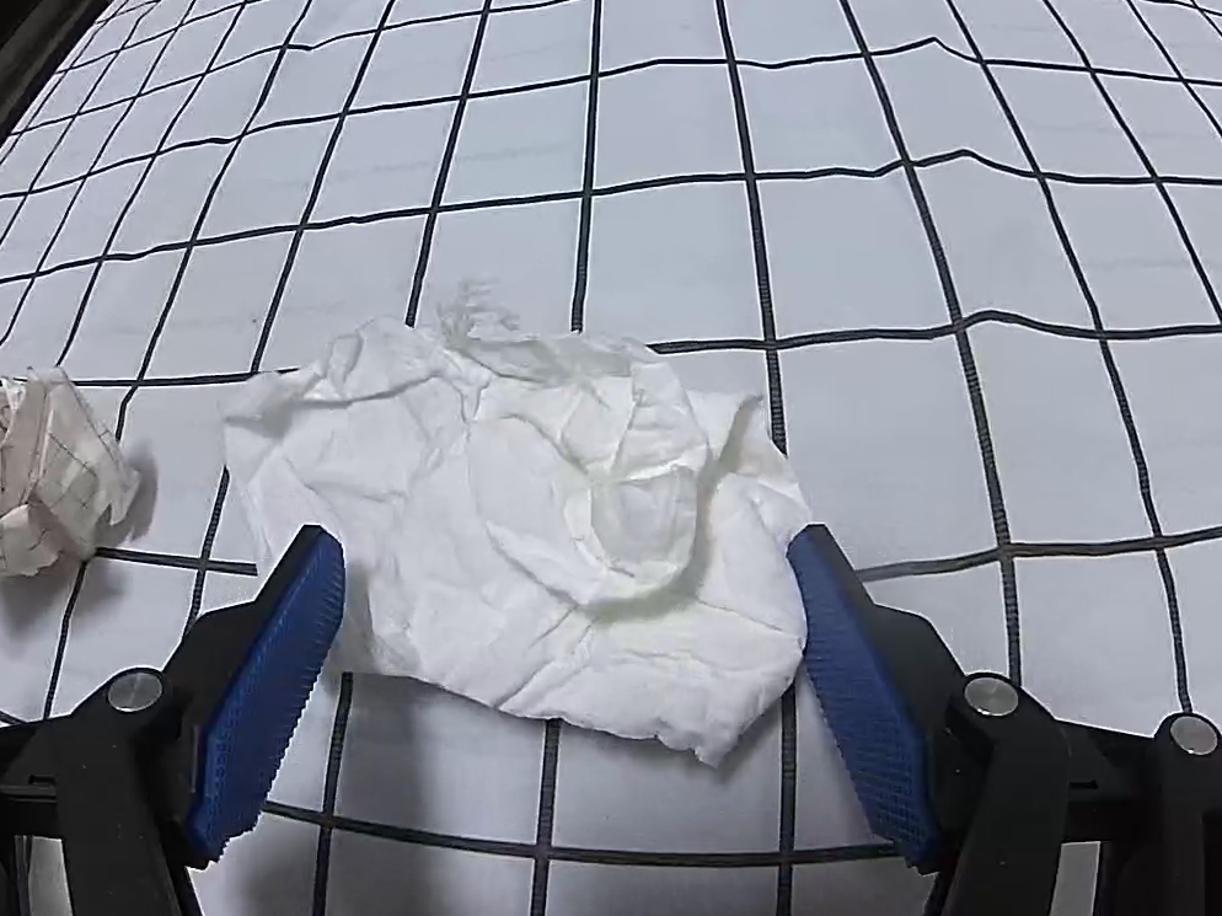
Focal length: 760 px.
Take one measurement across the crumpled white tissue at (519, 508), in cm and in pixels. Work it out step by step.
Actual size ~ 6.5 cm
Edge pixels: (472, 699), (563, 334)
Size in pixels = sqrt((563 - 472)**2 + (699 - 334)**2) = 376 px
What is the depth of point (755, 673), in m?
0.102
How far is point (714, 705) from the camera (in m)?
0.101
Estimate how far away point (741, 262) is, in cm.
15.7
